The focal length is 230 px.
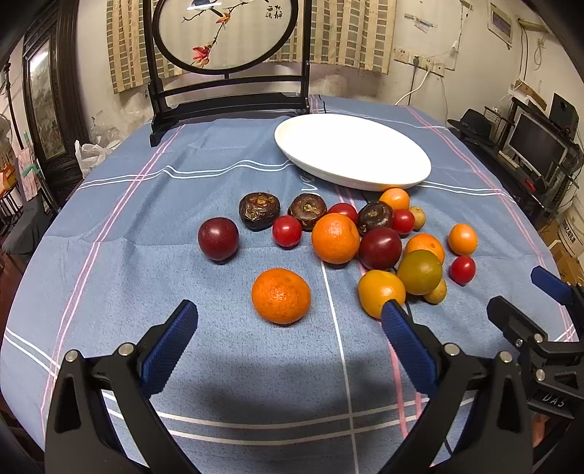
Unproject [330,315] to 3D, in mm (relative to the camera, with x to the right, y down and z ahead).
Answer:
(34, 61, 173)

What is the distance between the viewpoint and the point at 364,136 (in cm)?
39.3

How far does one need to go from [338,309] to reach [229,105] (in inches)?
18.66

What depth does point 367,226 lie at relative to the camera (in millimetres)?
217

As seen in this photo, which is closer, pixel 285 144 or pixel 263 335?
pixel 263 335

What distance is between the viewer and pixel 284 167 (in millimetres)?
311

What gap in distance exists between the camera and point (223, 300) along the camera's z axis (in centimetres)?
17.8

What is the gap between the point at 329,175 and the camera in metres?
0.256

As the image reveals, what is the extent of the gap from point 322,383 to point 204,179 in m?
0.286

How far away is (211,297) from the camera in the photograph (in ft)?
0.590

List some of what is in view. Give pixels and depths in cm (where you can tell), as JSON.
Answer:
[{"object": "green-orange citrus", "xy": [419, 272], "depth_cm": 15.2}, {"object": "round orange mandarin", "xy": [281, 296], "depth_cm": 14.9}, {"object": "oval white ceramic plate", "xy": [386, 179]}, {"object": "blue striped tablecloth", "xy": [145, 204], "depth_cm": 25.4}, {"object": "larger orange mandarin", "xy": [335, 238], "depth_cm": 18.2}, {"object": "dark red plum", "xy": [218, 239], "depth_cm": 18.9}]

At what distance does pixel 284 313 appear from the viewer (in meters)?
0.149

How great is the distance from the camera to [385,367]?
0.139 meters

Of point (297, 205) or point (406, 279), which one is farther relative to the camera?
point (297, 205)

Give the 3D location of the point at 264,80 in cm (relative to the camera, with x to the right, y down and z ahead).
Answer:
(-5.2, -34.3, 39.0)

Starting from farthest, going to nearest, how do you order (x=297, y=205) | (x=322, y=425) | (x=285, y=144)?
(x=285, y=144), (x=297, y=205), (x=322, y=425)

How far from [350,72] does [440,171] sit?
0.914 metres

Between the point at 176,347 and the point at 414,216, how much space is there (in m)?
0.255
